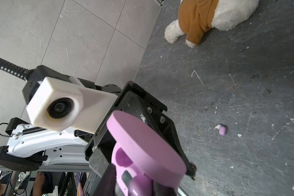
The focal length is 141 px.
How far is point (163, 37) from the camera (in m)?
0.69
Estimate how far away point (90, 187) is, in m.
0.79
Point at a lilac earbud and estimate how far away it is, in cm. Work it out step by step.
Pixel: (139, 193)
Edge pixels: (128, 193), (151, 193)
Apparent size = 151 - 128 = 23 px
Physical size: about 1.3 cm
Distance from the camera = focal length * physical size / apparent size = 141 * 1.3 / 23 = 8.0 cm
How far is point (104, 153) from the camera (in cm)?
13.9
